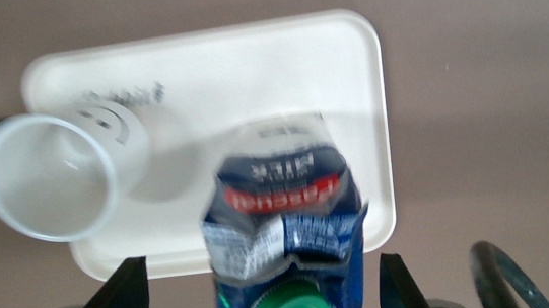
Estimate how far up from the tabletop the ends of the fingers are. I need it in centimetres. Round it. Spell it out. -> nineteen centimetres
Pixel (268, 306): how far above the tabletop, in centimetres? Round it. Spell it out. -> twenty centimetres
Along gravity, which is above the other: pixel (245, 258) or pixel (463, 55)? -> pixel (245, 258)
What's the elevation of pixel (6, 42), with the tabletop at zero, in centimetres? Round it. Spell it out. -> zero centimetres
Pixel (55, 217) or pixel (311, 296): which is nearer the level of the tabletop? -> pixel (55, 217)
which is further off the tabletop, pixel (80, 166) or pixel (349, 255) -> pixel (349, 255)
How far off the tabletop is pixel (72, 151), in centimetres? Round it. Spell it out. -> two centimetres
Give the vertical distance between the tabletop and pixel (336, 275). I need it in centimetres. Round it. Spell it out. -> nineteen centimetres
